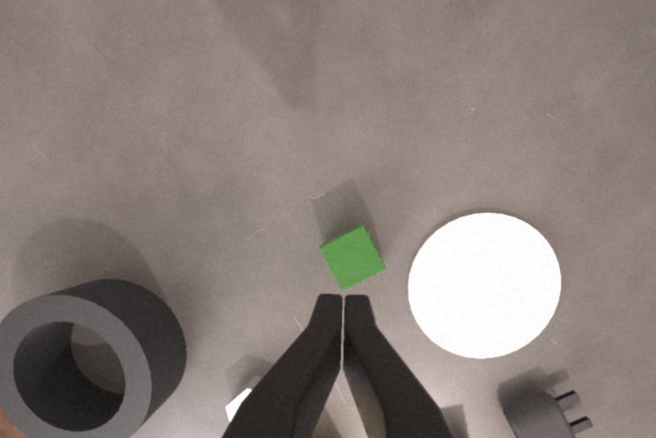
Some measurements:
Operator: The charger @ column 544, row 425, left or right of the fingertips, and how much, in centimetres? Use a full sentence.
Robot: Relative to the jaws, the side-to-side position of the charger @ column 544, row 425 is 13.6 cm to the right.
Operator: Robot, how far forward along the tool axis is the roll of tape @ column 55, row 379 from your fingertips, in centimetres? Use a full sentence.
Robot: In the gripper's forward direction, the gap from the tips to the roll of tape @ column 55, row 379 measures 7.8 cm.
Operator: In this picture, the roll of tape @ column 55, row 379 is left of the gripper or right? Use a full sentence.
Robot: The roll of tape @ column 55, row 379 is positioned to the gripper's left.
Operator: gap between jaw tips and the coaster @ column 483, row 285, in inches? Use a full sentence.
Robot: The coaster @ column 483, row 285 sits 5.8 in from the gripper's fingertips.
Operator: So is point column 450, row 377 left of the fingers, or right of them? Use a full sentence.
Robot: With the gripper as reference, point column 450, row 377 sits to the right.
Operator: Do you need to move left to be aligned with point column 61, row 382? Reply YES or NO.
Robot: YES.
